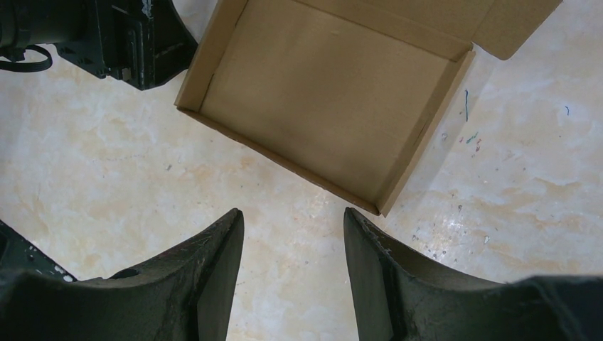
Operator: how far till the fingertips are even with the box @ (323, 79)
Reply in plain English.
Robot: Depth-wise, along the approach, the box lies in front of the fingers by 0.151 m.
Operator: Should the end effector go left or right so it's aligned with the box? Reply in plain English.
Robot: From the hand's current position, the box is to the right.
